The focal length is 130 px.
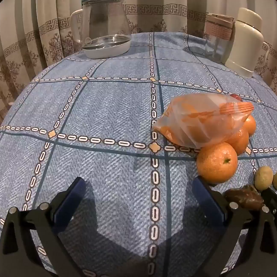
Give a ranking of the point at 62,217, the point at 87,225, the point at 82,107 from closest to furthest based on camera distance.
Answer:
the point at 62,217 < the point at 87,225 < the point at 82,107

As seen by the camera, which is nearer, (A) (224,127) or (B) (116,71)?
(A) (224,127)

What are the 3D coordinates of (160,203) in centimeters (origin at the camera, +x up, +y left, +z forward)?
(-5.3, -1.8, 9.8)

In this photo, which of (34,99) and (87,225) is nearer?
(87,225)

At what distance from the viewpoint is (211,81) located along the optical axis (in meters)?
0.22

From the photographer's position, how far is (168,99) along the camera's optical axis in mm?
180

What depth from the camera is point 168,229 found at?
8.3cm

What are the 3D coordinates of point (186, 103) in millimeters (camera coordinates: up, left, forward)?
(28, -38, 97)

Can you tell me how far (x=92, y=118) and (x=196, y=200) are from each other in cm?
14.5

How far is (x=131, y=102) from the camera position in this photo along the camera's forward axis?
0.574 feet

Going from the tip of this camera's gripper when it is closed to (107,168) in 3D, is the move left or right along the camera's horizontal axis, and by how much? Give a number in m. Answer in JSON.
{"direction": "left", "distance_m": 0.029}

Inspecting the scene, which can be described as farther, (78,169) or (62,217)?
(78,169)

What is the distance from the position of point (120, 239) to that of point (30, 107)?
0.23 metres

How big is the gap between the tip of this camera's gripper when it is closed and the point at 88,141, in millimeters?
64

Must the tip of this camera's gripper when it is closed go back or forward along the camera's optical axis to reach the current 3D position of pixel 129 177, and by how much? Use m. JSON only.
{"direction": "back", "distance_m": 0.018}

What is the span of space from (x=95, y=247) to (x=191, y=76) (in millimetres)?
289

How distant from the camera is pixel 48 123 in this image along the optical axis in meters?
0.15

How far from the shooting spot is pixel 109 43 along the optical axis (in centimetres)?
30.5

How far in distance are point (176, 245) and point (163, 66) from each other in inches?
11.66

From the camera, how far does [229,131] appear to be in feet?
0.28

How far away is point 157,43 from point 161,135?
0.40 meters

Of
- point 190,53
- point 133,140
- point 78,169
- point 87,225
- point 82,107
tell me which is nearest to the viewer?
point 87,225

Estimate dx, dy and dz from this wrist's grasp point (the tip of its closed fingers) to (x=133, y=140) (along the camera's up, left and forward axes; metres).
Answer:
(0.035, 0.006, 0.006)

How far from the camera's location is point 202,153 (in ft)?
0.34

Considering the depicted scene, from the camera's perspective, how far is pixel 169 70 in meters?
0.23

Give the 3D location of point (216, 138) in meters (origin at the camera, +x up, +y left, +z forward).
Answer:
(0.000, -0.062, 0.093)

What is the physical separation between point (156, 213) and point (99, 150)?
8.1 cm
